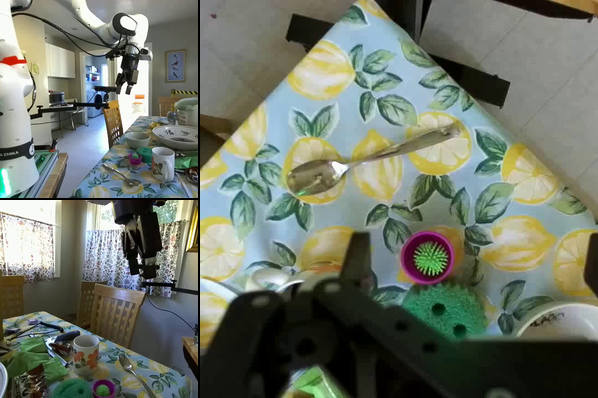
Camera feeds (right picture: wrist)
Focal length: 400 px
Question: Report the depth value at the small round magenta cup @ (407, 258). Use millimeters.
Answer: approx. 462 millimeters

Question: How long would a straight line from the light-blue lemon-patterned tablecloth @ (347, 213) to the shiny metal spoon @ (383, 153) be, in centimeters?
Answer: approx. 8.4 centimeters

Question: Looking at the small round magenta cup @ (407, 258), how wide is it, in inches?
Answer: approx. 2.4 inches

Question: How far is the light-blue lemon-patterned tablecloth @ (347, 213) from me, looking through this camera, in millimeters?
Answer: approx. 487 millimeters

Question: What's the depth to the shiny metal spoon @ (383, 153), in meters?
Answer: approx. 0.478 meters

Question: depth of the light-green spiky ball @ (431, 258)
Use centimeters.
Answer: approx. 46.0 centimeters

